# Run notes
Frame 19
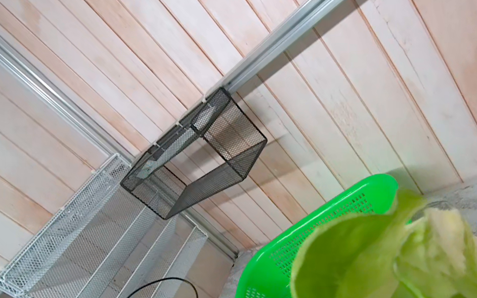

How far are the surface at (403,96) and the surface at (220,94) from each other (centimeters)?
About 32.1 centimetres
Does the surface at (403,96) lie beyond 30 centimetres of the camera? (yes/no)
Yes
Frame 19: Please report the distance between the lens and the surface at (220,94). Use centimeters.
About 65.0 centimetres
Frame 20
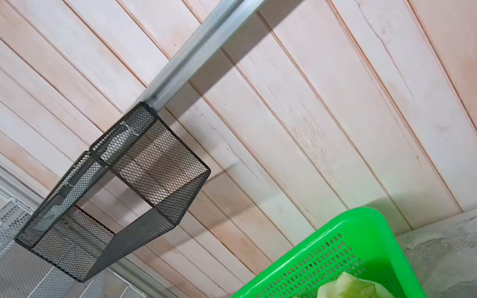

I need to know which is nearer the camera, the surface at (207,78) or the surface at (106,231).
The surface at (207,78)
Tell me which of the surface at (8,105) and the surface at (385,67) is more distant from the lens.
The surface at (8,105)
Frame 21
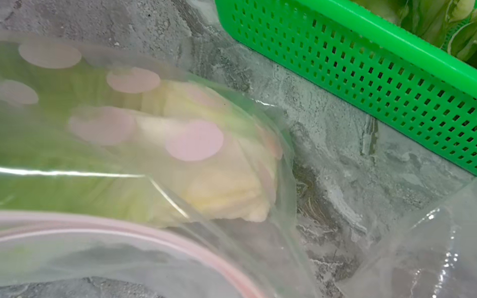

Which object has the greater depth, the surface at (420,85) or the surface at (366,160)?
The surface at (366,160)
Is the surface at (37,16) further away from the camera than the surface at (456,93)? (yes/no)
Yes
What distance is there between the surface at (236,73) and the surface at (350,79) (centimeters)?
About 9.8 centimetres
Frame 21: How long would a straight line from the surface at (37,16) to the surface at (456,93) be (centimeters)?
About 33.7 centimetres
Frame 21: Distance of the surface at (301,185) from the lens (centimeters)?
About 25.2 centimetres
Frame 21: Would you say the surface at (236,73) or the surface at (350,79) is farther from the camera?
The surface at (236,73)
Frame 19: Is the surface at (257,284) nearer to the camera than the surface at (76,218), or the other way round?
The surface at (257,284)
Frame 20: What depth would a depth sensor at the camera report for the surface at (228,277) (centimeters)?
About 75.1 centimetres
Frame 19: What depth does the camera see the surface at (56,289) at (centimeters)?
About 76.7 centimetres
